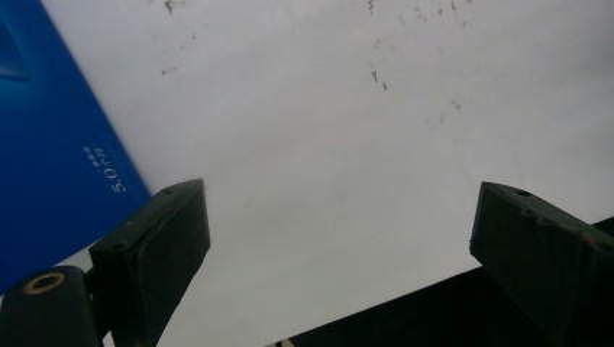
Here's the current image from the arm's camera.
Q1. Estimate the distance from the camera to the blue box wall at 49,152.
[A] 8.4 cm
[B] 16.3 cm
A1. B

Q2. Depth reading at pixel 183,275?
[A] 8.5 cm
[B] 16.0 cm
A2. A

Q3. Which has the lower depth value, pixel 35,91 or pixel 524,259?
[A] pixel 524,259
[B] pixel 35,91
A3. A

